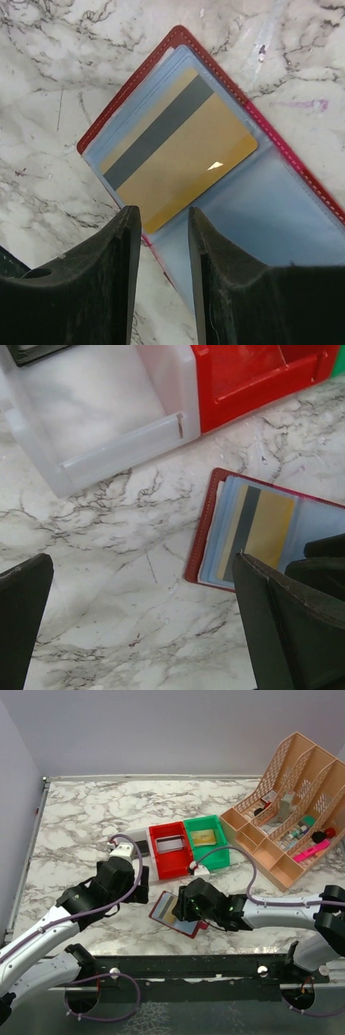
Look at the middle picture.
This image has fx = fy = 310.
[request] From the jaws, how far left or right is the holder at (x=282, y=532)? Answer in inches.
[reply] 4.8 inches to the right.
[request] How much more forward travel do the fingers need to be level with the holder at (x=282, y=532)? Answer in inches.
[reply] Looks like 3.6 inches.
